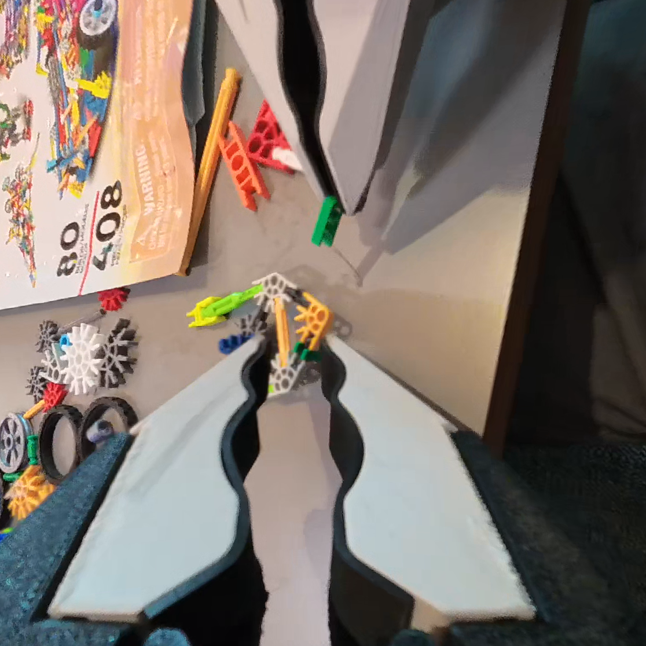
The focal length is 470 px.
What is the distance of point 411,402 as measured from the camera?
0.338 ft

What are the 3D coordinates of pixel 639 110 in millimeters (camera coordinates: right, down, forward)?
(120, -77, 201)

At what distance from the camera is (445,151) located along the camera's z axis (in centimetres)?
15.7

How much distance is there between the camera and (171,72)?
0.212 meters

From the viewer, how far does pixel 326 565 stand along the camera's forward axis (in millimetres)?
152

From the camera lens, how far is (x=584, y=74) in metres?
0.217

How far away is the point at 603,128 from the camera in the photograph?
0.683ft

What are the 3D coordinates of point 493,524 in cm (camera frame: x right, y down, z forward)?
(2.7, 3.3, 7.3)

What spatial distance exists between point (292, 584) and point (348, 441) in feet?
0.309

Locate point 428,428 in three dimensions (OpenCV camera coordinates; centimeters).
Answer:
(2.1, 2.3, 9.5)

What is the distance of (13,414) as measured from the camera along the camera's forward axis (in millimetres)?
270

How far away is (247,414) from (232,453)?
10mm

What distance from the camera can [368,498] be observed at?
77 millimetres

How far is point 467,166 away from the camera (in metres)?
0.152
